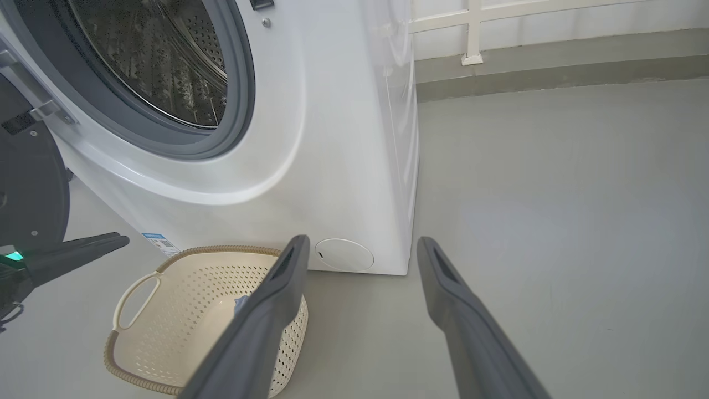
(1) how much further back is the surface at (437,178) compared to the surface at (422,223)
(A) 3.5 in
(B) 2.5 in
Solution: (A) 3.5 in
(2) what is distance between the surface at (143,383) and the surface at (129,386)
(A) 4.8 in
(B) 9.1 in
Solution: (B) 9.1 in
(3) Which one is closer to the lens, the surface at (143,383) or the surface at (129,386), in this image?
(A) the surface at (143,383)
(B) the surface at (129,386)
Solution: (A) the surface at (143,383)
(4) Could you estimate how far the surface at (381,177) is from the camera?
(A) 13.3 in
(B) 41.6 in
(C) 19.4 in
(D) 28.4 in
Solution: (A) 13.3 in
(5) closer one? the surface at (603,113) / the surface at (530,42)
(A) the surface at (530,42)
(B) the surface at (603,113)
Solution: (B) the surface at (603,113)
(6) I want to know how far the surface at (381,177) is from the surface at (603,113).
(A) 146.5 in
(B) 30.7 in
(C) 14.0 in
(D) 67.0 in
Solution: (B) 30.7 in
(7) What is the direct line distance between the surface at (437,178) and the surface at (530,42)?
(A) 27.5 in
(B) 40.4 in
(C) 59.4 in
Solution: (A) 27.5 in
